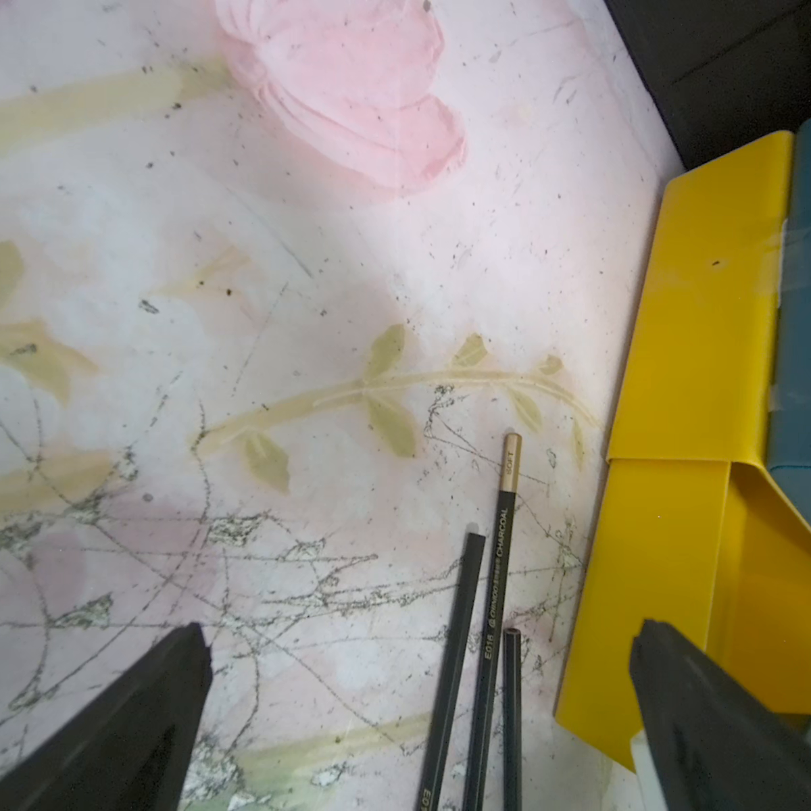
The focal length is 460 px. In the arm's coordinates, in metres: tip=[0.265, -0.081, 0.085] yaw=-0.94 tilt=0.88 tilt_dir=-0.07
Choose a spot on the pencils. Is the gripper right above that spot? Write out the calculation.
Pencils: pixel (497, 576)
Going straight down, the gripper lands at: (293, 590)
Error right in the picture ≈ 0.090 m
Error up in the picture ≈ -0.006 m (measured parallel to the ground, though from here the point appears above the landing spot)
Picture right, in the arm's axes = (cos(yaw), sin(yaw)) = (cos(-0.94), sin(-0.94)) = (0.590, -0.808)
Picture up, in the arm's axes = (-sin(yaw), cos(yaw)) = (0.808, 0.590)
Move = error right × picture right + error up × picture up = 0.090 × (0.590, -0.808) + (-0.006) × (0.808, 0.590) = (0.048, -0.076) m
Goal = tip + move = (0.265, -0.081) + (0.048, -0.076) = (0.313, -0.157) m
Length of the move = √(0.048² + (-0.076)²) = 0.090 m
Lined up (within 0.02 m)? 0.090 ≥ 0.02, so no
